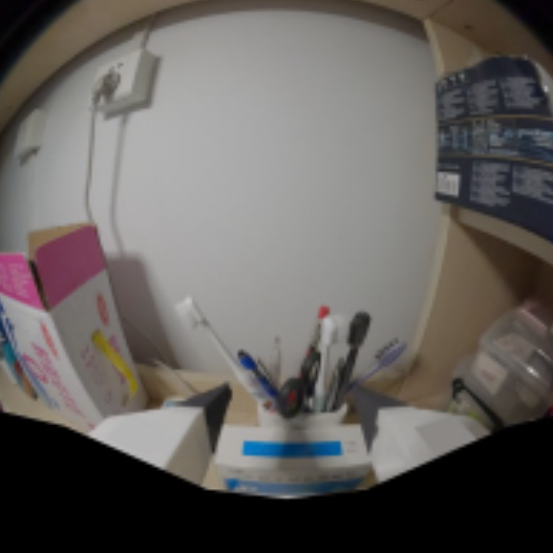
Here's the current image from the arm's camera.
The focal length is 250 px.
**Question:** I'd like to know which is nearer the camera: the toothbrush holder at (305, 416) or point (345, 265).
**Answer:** toothbrush holder at (305, 416)

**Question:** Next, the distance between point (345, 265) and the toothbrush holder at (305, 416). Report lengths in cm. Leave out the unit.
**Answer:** 20.5

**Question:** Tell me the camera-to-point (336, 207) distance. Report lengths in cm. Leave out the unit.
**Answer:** 30.6

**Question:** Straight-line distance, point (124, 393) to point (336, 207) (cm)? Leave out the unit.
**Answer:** 37.4

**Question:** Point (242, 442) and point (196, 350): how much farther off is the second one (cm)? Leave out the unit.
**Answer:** 19.8

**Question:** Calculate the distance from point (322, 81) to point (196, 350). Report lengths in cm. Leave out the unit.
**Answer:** 44.6

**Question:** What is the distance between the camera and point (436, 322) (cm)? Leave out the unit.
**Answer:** 27.1

